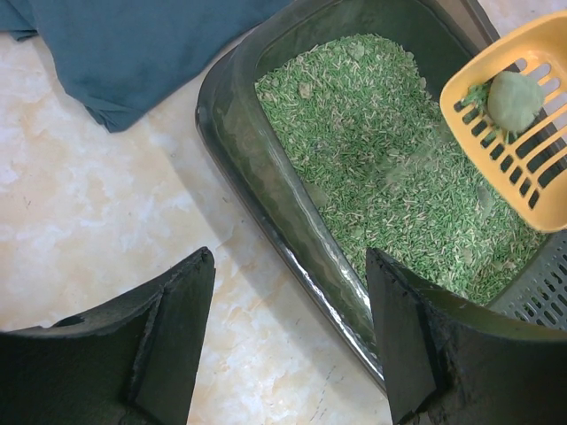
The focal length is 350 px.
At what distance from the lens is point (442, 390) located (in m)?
0.07

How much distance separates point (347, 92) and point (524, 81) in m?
0.18

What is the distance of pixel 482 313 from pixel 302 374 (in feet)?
0.81

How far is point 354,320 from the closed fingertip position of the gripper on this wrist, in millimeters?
112

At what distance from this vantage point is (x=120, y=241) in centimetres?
28.8

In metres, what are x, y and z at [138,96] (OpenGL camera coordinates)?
(-0.130, 0.101, -0.298)

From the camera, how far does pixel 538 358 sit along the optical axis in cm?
4.7

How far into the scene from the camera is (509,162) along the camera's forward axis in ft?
0.61

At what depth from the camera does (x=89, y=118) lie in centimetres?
30.2

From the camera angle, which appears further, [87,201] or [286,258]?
[87,201]

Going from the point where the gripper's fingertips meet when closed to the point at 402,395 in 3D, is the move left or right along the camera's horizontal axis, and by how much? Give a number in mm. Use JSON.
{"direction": "right", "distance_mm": 33}

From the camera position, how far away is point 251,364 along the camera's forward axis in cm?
28.9

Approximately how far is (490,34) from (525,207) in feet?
0.57

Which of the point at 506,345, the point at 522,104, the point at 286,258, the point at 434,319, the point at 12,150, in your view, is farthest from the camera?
the point at 12,150

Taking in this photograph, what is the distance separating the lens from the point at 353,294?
8.93 inches

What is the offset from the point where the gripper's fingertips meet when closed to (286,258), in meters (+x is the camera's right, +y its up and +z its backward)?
(-0.002, -0.014, -0.098)

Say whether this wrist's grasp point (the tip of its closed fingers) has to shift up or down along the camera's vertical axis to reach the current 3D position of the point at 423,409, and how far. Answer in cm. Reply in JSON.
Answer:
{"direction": "down", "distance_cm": 3.0}

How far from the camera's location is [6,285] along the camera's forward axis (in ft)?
0.87

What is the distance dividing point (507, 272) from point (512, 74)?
0.21 meters

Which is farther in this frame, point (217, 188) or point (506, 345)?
point (217, 188)

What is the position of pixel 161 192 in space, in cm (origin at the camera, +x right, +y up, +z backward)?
(-11.1, 1.8, -30.2)

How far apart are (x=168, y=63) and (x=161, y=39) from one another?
0.87 inches

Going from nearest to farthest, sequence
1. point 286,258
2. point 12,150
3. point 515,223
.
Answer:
point 286,258 → point 12,150 → point 515,223

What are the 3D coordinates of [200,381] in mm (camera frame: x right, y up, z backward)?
(-71, -137, -279)

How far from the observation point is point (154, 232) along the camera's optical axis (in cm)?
29.5

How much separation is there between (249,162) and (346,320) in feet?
0.43

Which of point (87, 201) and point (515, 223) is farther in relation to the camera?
point (515, 223)
